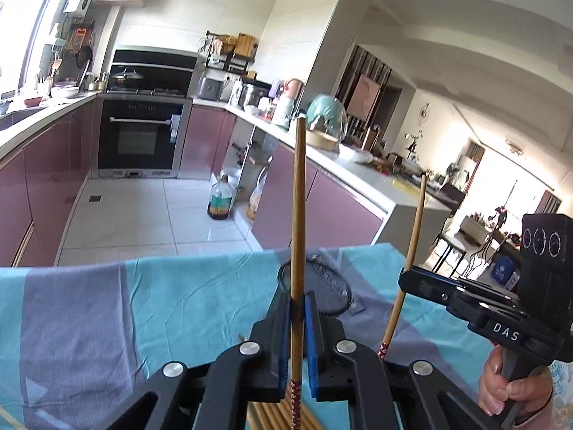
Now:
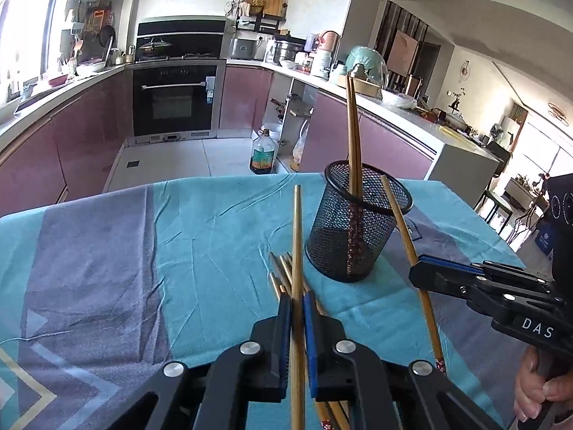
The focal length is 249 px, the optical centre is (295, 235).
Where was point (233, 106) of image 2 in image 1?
[194, 147]
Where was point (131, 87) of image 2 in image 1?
[100, 117]
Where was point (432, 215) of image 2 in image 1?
[377, 283]
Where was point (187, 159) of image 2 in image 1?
[147, 199]
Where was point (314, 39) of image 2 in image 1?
[279, 85]
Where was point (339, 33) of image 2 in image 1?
[304, 81]
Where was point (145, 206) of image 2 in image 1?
[120, 285]
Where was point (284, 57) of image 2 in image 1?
[248, 102]
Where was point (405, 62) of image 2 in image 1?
[366, 106]
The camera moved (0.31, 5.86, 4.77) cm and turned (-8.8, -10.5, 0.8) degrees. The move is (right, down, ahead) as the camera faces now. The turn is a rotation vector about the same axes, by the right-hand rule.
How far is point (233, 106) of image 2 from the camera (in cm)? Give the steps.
Same point in image 1: (194, 147)
Lens distortion: too large to triangulate
Depth by eye: about 200.3 cm
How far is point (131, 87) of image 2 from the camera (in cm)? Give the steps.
Same point in image 1: (100, 117)
Lens distortion: too large to triangulate
Depth by eye: about 143.3 cm
